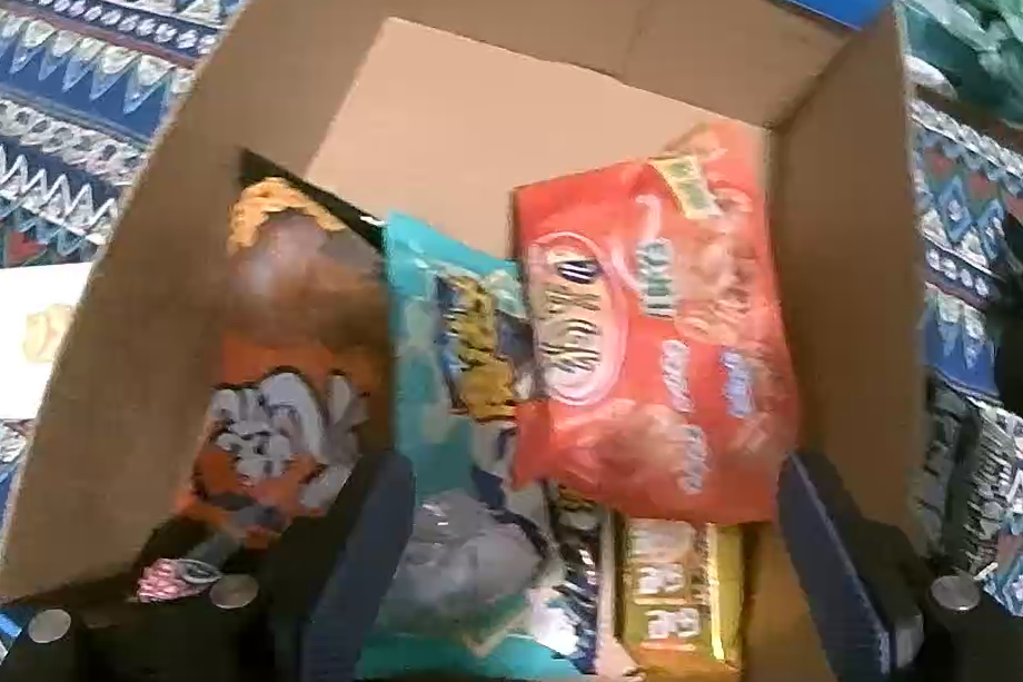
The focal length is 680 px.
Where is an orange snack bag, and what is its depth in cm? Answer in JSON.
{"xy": [665, 409], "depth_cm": 21.0}
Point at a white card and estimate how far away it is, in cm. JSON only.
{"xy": [11, 359], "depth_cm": 22.4}
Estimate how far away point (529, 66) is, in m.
0.332
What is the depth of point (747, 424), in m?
0.200
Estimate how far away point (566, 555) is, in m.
0.229
